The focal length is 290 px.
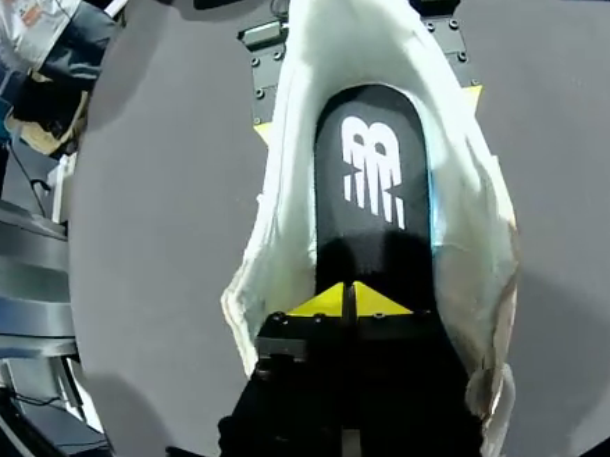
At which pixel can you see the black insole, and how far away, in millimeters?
[371,178], 139 millimeters

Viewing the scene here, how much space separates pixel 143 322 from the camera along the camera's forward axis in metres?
0.22

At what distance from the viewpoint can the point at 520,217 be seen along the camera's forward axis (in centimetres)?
14.6

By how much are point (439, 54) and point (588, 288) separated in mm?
176

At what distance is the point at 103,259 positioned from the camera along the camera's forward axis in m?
0.25

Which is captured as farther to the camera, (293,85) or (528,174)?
(528,174)

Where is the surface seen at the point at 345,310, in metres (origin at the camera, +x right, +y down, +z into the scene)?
(0.014, 0.030, 0.104)

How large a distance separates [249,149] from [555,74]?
251 mm

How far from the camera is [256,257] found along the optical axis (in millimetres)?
105

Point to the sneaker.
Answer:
[468,207]

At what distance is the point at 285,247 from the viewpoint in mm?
120

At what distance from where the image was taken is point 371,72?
0.13m

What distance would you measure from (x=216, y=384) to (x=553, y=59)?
1.206ft

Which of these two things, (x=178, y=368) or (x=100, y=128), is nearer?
(x=178, y=368)

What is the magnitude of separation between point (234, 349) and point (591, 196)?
26.9 cm

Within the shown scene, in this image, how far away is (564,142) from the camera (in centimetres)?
13.7

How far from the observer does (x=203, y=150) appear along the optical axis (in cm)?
22.7

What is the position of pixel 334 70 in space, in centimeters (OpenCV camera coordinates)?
(1.2, -7.5, 12.5)

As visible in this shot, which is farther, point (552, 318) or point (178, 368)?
point (178, 368)
